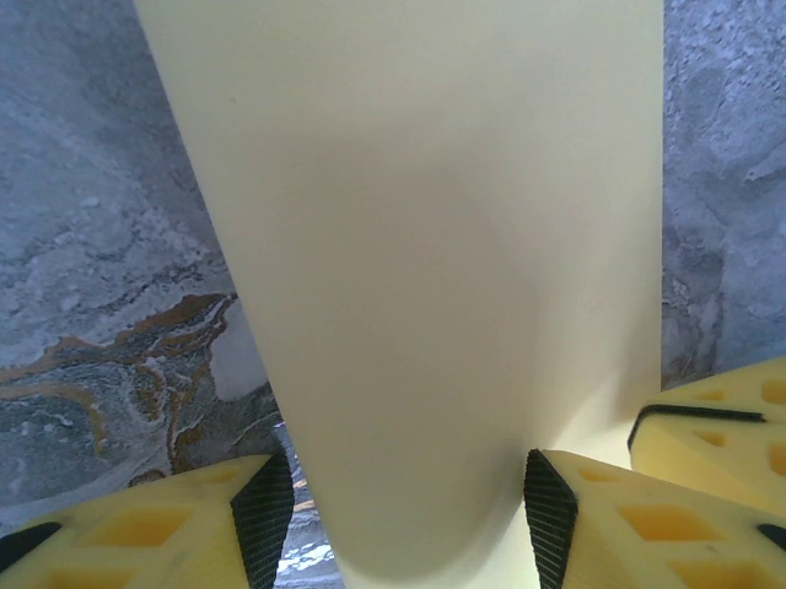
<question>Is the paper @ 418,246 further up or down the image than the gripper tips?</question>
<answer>up</answer>
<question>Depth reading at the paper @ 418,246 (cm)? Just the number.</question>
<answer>8.3</answer>
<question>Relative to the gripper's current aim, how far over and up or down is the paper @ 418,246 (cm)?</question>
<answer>right by 0.2 / up by 4.3</answer>
